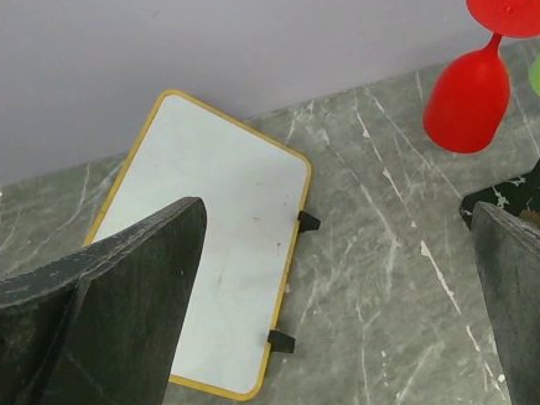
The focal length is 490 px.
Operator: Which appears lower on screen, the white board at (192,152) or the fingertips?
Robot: the fingertips
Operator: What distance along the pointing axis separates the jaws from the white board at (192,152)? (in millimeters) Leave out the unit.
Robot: 272
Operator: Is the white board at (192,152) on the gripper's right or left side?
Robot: left
